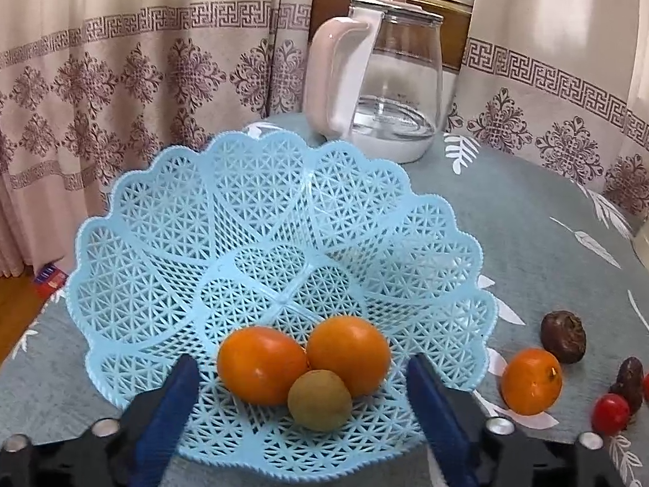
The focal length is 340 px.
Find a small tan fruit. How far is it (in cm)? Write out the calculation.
Position in the image: (320, 401)
Endpoints: (287, 400), (351, 400)
Size in the image = 351 - 287 = 64 px
Physical size ≈ 2.6 cm
Distance from the camera = focal length · physical size / size in the image = 340 · 2.6 / 64 = 13.8 cm
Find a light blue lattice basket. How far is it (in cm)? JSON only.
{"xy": [277, 231], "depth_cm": 24.2}
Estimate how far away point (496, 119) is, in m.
0.472
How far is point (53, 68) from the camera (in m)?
0.566
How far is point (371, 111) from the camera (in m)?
0.402
